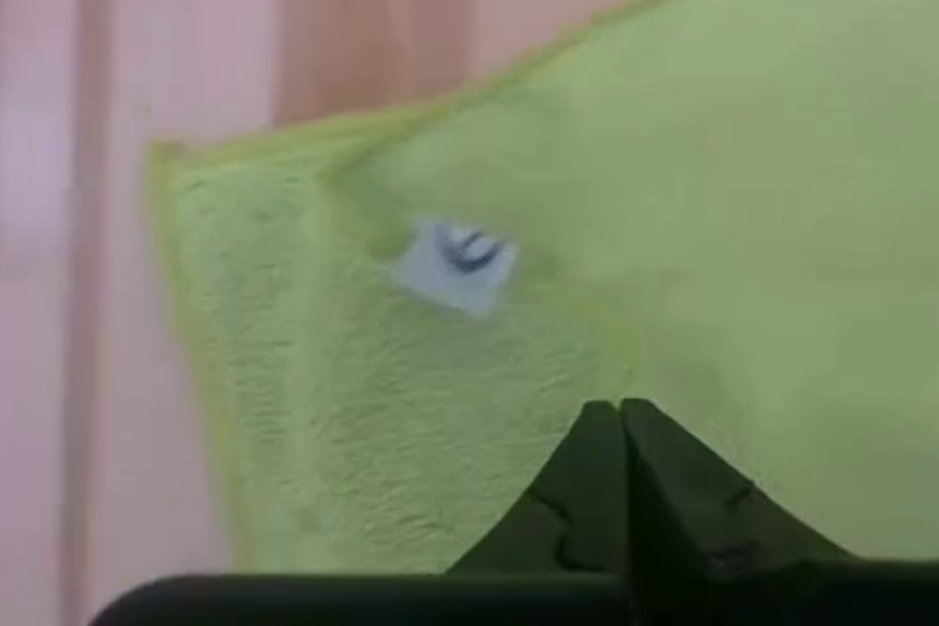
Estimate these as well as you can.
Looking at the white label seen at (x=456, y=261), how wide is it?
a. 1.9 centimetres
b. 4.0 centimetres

a

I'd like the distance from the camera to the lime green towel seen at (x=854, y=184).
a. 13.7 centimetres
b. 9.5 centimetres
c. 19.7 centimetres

a

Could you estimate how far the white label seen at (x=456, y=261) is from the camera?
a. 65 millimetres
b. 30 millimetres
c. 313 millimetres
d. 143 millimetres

d

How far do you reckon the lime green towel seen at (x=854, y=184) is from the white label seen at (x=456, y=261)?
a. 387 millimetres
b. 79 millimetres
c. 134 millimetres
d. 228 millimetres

b

